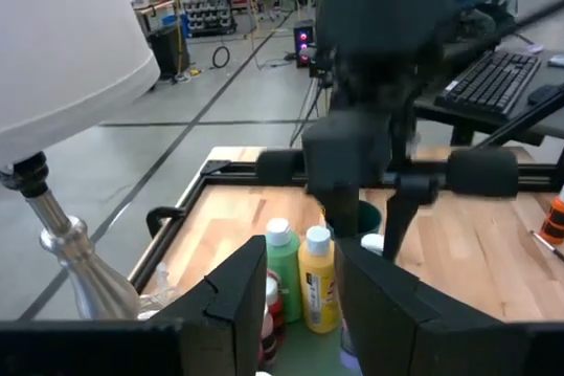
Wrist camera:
whats the distance to the green paint bottle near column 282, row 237 from the gripper fingers
A: 11.5 in B: 51.0 in C: 31.1 in D: 18.9 in
-> A
